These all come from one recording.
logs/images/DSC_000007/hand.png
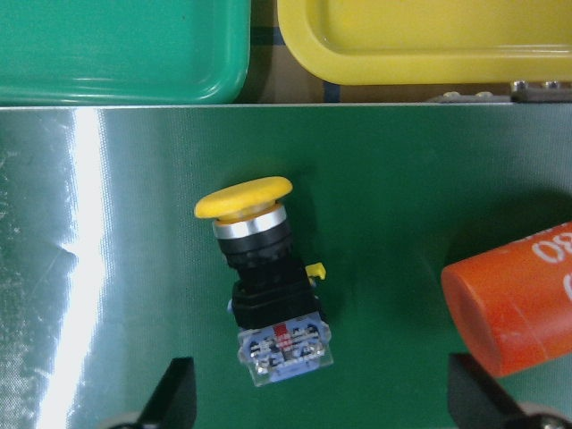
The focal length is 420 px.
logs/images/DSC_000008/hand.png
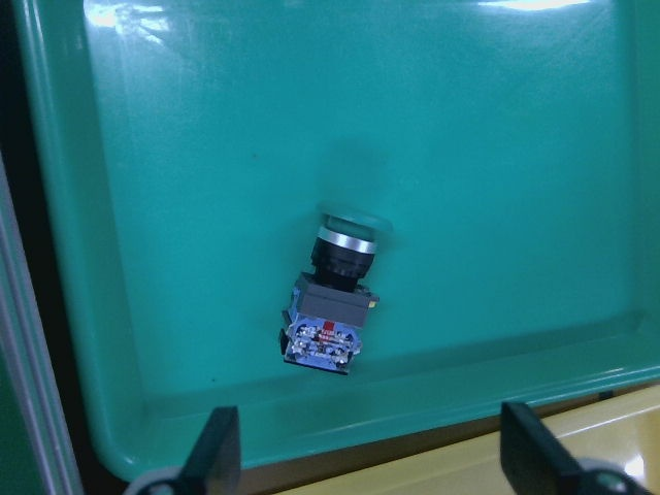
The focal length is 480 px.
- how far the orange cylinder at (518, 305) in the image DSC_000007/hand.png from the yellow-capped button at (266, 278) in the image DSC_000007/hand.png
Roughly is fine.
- around 90mm
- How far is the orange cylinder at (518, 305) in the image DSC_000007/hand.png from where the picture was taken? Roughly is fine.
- around 144mm
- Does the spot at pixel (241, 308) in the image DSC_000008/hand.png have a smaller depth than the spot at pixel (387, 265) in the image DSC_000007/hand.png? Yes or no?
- no
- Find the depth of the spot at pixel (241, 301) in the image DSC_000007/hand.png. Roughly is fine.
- around 159mm
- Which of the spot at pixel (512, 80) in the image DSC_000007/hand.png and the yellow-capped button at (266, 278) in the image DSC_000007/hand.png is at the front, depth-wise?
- the yellow-capped button at (266, 278) in the image DSC_000007/hand.png
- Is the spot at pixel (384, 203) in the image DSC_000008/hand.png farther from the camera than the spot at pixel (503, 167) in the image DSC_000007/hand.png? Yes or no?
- yes
